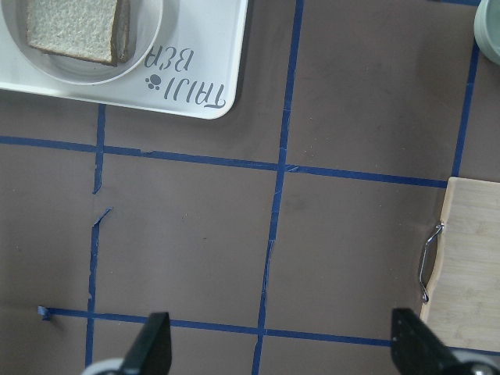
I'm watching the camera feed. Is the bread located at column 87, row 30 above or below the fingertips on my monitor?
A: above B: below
A: above
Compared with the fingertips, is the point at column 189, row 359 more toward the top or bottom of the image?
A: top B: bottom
B: bottom
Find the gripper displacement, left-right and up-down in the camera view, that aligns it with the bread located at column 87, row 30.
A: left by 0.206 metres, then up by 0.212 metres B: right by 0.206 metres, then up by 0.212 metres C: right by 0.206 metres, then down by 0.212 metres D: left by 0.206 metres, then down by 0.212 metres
A: left by 0.206 metres, then up by 0.212 metres
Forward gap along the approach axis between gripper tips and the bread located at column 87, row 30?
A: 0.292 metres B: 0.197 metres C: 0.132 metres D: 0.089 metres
A: 0.292 metres
